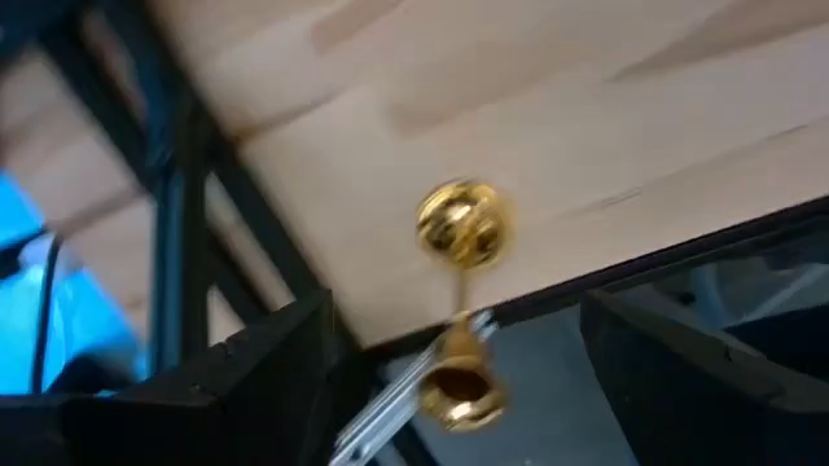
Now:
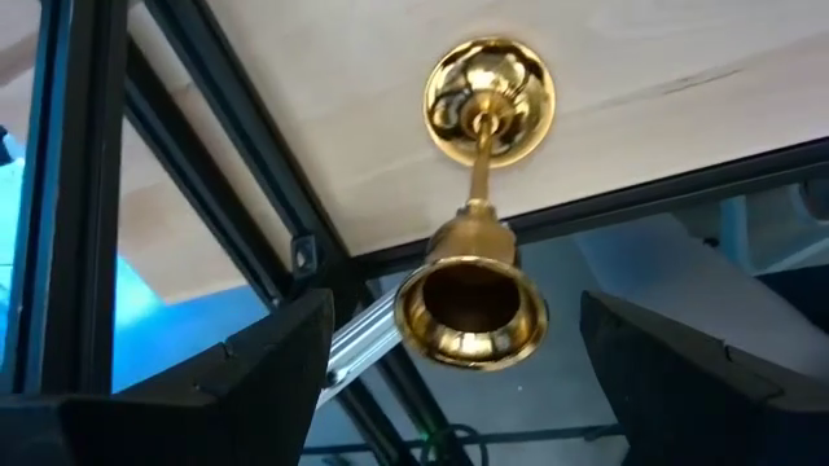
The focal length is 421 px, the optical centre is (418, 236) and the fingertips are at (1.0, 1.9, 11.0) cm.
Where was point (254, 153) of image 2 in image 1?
[286, 277]
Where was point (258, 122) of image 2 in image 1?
[291, 252]
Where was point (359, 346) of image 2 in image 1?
[378, 425]
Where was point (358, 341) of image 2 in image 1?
[376, 420]
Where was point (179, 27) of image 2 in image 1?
[233, 191]
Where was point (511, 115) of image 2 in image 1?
[483, 232]
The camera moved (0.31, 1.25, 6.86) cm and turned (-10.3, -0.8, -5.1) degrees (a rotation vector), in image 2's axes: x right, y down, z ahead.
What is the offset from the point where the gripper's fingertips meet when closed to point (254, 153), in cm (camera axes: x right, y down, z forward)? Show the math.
Match in image 1: (286, 277)
Lens distortion: small
With the camera's turn undone = (286, 277) rotated by (10.3, 0.8, 5.1) degrees = (293, 190)
Shift in x = 293 - 254 = 39 px
Pixels from centre = 293 - 418 = -125 px
Depth = (focal length * move right - pixels from centre * move ahead) / shift = (421 * 0.31 - (-125) * 6.86) / 39 = (130.51 - (-857.5)) / 39 = 988.01 / 39 = 25.3 cm
Right of the camera = (x - centre x) * depth / focal length = (254 - 418) * 25.3 / 421 = -9.9 cm
Down from the camera = (y - centre y) * depth / focal length = (153 - 236) * 25.3 / 421 = -5.0 cm
Offset = (right, down, depth) - fingertips = (-9.9, -5.0, 25.3) - (1.0, 1.9, 11.0) = (-10.9, -6.9, 14.3) cm
Would closing now pinch that exact spot? no
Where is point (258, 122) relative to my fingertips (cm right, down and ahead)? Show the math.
Match in image 1: (291, 252)
Lens distortion: small
With the camera's turn undone = (291, 252) rotated by (10.3, 0.8, 5.1) degrees = (298, 165)
Shift in y = 165 - 122 = 43 px
Pixels from centre = 165 - 236 = -71 px
Depth = (focal length * move down - pixels from centre * move ahead) / shift = (421 * 1.25 - (-71) * 6.86) / 43 = (526.25 - (-487.06)) / 43 = 1013.31 / 43 = 23.6 cm
Right of the camera = (x - centre x) * depth / focal length = (258 - 418) * 23.6 / 421 = -9.0 cm
Down from the camera = (y - centre y) * depth / focal length = (122 - 236) * 23.6 / 421 = -6.4 cm
Offset = (right, down, depth) - fingertips = (-9.0, -6.4, 23.6) - (1.0, 1.9, 11.0) = (-10.0, -8.3, 12.6) cm
Would closing now pinch that exact spot? no
